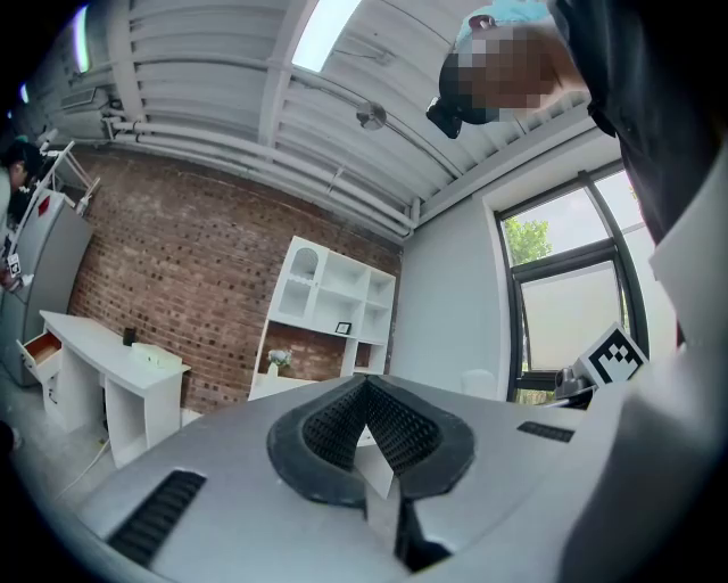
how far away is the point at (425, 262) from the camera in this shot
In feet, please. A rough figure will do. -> 6
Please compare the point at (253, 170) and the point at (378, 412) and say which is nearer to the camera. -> point at (378, 412)
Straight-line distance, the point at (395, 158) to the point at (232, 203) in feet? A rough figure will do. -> 5
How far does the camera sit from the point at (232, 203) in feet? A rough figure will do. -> 4
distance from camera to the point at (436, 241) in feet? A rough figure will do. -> 6
